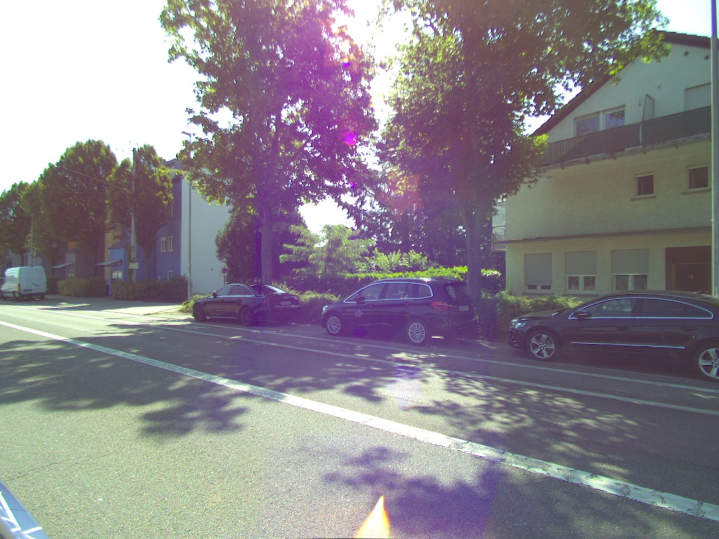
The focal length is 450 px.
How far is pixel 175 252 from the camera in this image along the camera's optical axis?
3476cm

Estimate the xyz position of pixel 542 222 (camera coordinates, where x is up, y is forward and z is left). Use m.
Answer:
(2.01, 19.60, -7.93)

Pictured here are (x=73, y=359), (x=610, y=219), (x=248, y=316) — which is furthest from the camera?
(x=610, y=219)

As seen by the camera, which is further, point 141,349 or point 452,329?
point 452,329

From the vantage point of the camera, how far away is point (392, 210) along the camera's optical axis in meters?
34.8

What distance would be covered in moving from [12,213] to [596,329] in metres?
63.6

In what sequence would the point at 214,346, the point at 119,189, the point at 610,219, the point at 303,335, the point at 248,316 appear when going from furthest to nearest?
the point at 119,189 > the point at 610,219 > the point at 248,316 > the point at 303,335 > the point at 214,346

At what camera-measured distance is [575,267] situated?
18.5 meters

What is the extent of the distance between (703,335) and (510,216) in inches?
548

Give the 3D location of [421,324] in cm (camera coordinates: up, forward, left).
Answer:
(-128, 1070, -148)

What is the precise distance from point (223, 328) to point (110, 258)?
89.8 ft

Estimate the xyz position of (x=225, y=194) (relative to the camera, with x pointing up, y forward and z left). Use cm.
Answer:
(367, 2258, 678)

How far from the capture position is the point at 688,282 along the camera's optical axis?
51.4 feet

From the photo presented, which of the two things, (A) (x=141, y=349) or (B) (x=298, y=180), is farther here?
(B) (x=298, y=180)

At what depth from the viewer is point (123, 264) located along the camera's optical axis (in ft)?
116

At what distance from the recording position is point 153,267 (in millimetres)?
37042

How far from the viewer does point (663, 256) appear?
16225 millimetres

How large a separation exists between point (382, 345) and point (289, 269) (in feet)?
49.8

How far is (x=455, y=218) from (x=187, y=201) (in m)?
21.3

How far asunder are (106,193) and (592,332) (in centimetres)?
3990

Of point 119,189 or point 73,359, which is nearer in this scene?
point 73,359

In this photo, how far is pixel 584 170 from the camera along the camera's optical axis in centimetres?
1818

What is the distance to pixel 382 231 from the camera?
35.9 m
